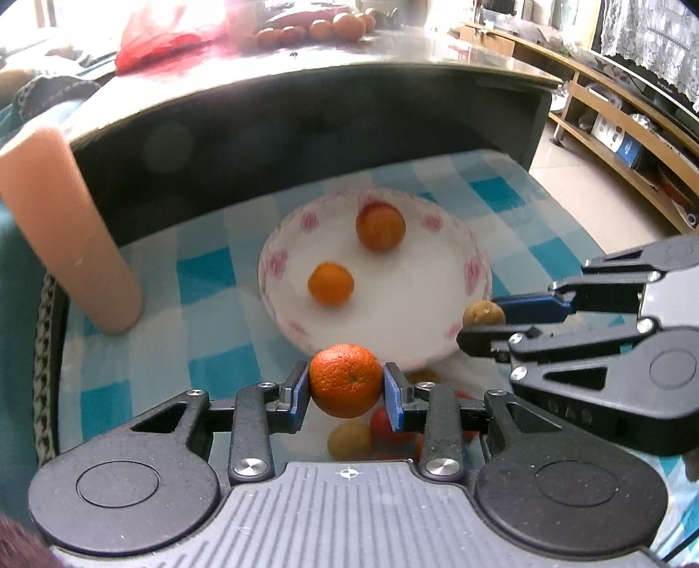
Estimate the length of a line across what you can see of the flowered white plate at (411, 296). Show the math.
Real span ≈ 17.8 cm
Edge pixels: (260, 257), (490, 295)
Apparent span = √((490 − 260)² + (295 − 257)²) = 233 px
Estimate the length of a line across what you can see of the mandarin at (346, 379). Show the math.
Real span ≈ 3.3 cm
Edge pixels: (346, 344), (346, 417)
Apparent span = 417 − 344 = 73 px
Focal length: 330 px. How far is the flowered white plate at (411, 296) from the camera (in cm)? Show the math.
Distance from the camera = focal length × real span / apparent span = 330 × 17.8 / 233 = 25.2 cm
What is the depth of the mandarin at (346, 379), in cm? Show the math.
Distance from the camera = focal length × real span / apparent span = 330 × 3.3 / 73 = 14.9 cm
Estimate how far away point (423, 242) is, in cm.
28.8
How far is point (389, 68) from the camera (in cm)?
25.0
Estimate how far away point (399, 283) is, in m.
0.268
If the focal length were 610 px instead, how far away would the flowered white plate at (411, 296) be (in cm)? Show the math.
Distance from the camera = focal length × real span / apparent span = 610 × 17.8 / 233 = 46.6 cm
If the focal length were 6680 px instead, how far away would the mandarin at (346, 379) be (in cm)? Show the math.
Distance from the camera = focal length × real span / apparent span = 6680 × 3.3 / 73 = 302.0 cm
